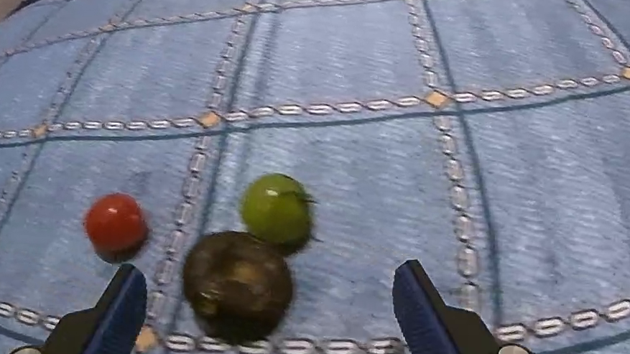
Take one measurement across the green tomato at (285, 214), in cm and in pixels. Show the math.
Real size ≈ 3.1 cm
Endpoints: (244, 191), (312, 230)
Apparent size = √((312 - 244)² + (230 - 191)²) = 78 px
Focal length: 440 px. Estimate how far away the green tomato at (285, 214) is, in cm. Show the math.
Distance from the camera = focal length · real size / apparent size = 440 · 3.1 / 78 = 17.5 cm
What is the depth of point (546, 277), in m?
0.143
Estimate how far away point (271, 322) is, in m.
0.157
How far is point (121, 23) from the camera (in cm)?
36.1
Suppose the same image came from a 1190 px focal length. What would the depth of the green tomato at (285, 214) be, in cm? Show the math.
Distance from the camera = focal length · real size / apparent size = 1190 · 3.1 / 78 = 47.3 cm
